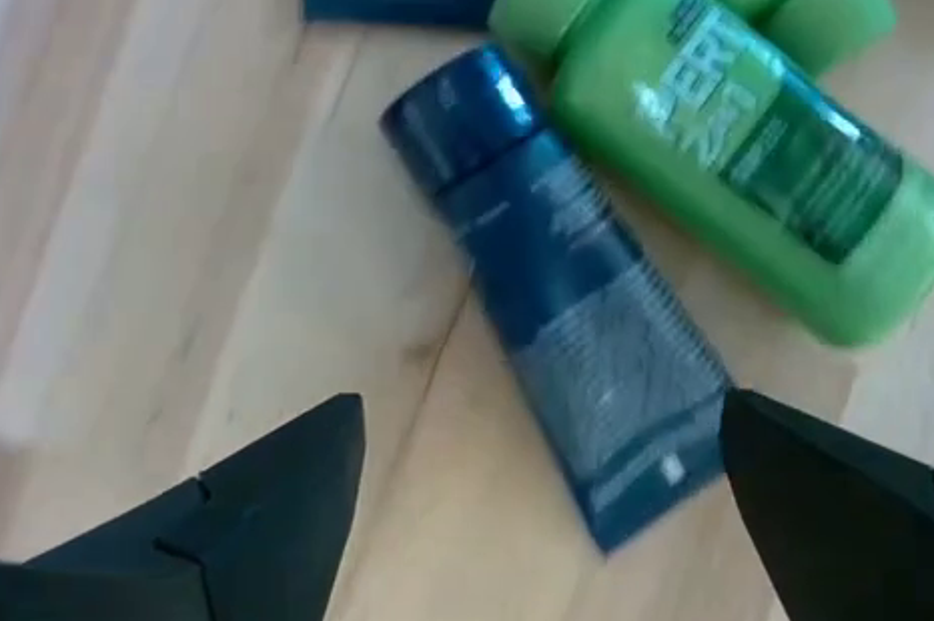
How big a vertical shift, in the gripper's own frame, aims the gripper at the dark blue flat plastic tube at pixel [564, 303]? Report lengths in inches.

The dark blue flat plastic tube at pixel [564, 303] is 0.6 inches up.

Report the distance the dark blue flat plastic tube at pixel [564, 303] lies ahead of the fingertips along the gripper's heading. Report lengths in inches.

Roughly 0.8 inches.

